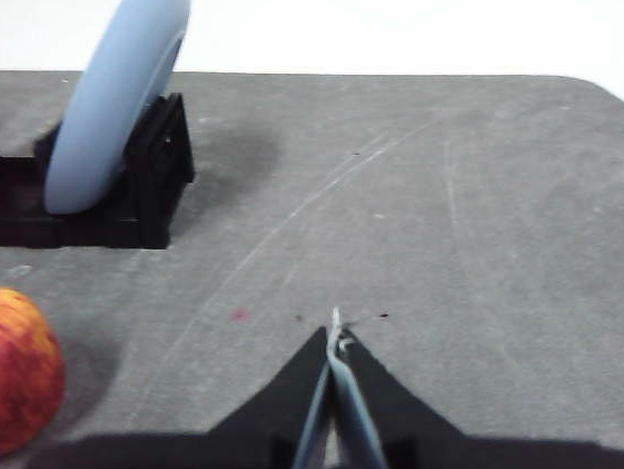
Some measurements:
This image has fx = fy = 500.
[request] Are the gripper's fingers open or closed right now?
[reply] The gripper looks closed, with its fingertips together.
[request] Which one is more distant from the lens: the apple near (7, 374) or the blue plate near (115, 87)?
[reply] The blue plate.
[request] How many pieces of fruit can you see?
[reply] There is one piece of fruit in view.
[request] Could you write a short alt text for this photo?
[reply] A robot gripper over a gray tabletop, with a light blue plate in a black rack and a red and yellow fruit at the left.
